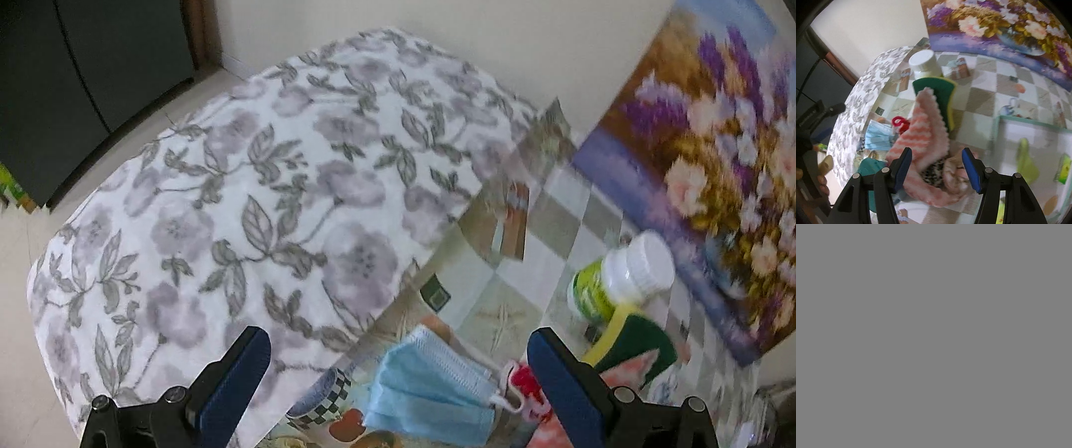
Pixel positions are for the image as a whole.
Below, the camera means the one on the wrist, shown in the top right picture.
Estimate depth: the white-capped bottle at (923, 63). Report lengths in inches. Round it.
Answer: 6 inches
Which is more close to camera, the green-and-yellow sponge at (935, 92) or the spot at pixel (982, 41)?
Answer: the green-and-yellow sponge at (935, 92)
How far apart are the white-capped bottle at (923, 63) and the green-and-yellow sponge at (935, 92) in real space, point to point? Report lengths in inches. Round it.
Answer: 2 inches
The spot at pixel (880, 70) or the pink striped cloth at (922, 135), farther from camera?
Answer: the spot at pixel (880, 70)
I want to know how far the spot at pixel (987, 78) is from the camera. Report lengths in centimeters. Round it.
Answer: 23 centimeters
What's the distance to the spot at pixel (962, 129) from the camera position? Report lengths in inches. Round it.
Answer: 8 inches
